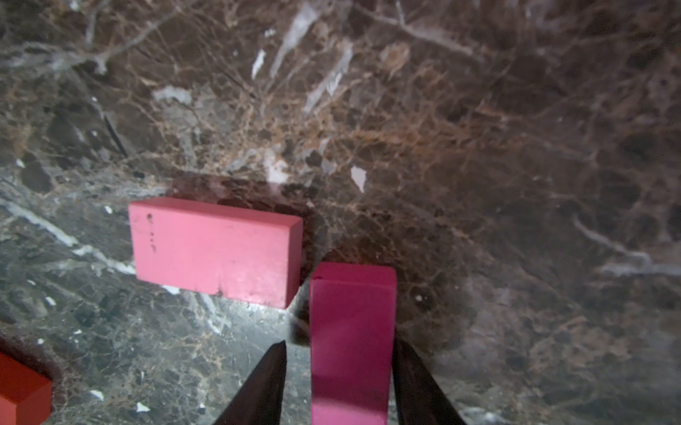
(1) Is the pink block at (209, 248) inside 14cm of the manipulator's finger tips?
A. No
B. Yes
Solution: B
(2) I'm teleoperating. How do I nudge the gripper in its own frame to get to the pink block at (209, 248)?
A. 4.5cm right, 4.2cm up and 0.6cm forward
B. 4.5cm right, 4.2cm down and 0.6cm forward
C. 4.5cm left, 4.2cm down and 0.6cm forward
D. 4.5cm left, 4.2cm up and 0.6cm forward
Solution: D
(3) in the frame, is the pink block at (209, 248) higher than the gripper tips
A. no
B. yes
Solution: B
